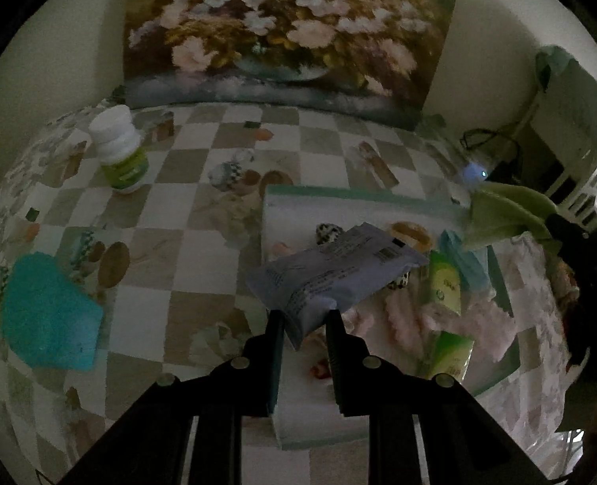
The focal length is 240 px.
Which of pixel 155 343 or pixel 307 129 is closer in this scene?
pixel 155 343

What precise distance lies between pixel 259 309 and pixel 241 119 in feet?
0.983

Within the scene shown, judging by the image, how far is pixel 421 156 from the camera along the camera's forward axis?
376mm

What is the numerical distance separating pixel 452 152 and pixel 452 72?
0.647ft

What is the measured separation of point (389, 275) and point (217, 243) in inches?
6.56

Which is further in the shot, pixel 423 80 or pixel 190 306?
pixel 423 80

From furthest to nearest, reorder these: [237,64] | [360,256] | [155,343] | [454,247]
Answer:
[237,64] → [454,247] → [155,343] → [360,256]

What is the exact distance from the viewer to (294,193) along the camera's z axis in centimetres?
25.0

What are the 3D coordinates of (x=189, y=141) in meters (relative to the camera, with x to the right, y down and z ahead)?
(-0.159, -0.149, 0.308)

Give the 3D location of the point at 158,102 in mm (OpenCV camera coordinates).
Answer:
(-270, -275, 356)

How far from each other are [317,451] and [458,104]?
0.691 meters

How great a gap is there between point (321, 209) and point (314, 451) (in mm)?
240

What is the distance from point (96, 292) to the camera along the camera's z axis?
0.181 m

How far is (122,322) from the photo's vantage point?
174mm

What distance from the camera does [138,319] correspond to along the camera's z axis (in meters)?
0.179

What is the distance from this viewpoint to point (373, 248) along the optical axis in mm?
143

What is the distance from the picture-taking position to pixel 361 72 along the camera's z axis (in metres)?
0.348

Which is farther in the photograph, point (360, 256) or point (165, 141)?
point (165, 141)

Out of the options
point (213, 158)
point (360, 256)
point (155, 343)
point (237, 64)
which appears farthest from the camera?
point (237, 64)

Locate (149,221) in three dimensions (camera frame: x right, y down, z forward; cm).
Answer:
(-16.5, -2.5, 23.3)

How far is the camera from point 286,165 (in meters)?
0.303

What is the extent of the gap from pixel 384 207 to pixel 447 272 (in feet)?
0.355

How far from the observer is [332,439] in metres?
0.145
